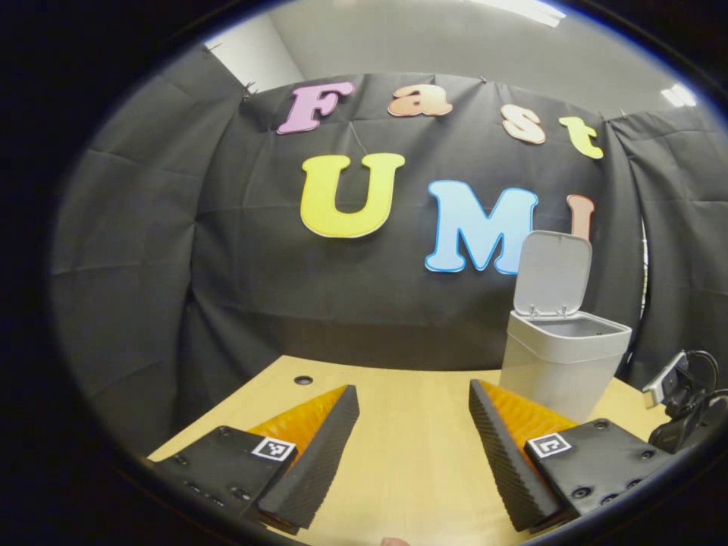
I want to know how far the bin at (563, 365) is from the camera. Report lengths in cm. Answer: 26.7cm
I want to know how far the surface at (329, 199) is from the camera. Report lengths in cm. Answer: 77.9cm
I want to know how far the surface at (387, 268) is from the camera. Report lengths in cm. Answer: 75.8cm
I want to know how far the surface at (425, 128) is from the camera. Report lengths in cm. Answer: 73.3cm
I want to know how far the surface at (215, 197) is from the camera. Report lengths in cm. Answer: 87.2cm
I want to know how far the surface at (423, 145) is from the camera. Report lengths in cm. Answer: 73.6cm
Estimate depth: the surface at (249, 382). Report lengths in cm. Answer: 60.0cm
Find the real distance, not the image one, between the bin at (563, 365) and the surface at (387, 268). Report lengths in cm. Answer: 57.8cm
